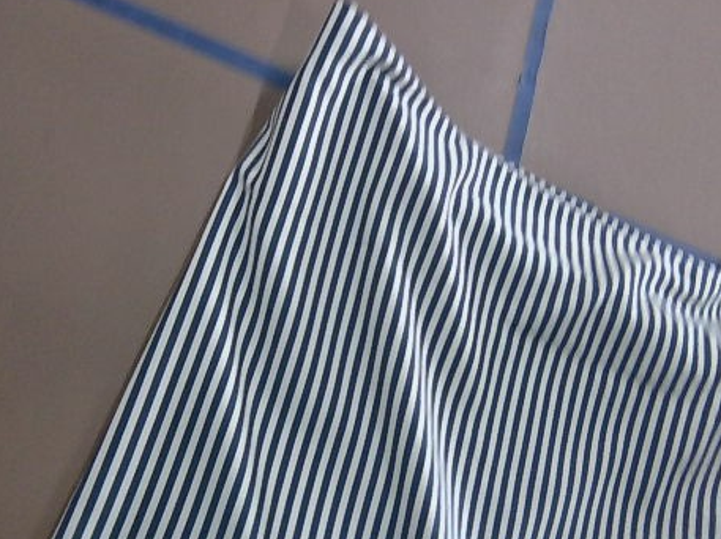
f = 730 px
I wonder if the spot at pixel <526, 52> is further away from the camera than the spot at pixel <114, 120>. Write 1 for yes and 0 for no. 1
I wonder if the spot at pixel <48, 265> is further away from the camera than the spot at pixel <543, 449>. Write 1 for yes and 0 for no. 0
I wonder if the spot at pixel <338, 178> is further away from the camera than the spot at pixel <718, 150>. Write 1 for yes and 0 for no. 0
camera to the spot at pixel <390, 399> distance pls 307 mm
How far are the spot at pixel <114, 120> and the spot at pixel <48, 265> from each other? 70 mm
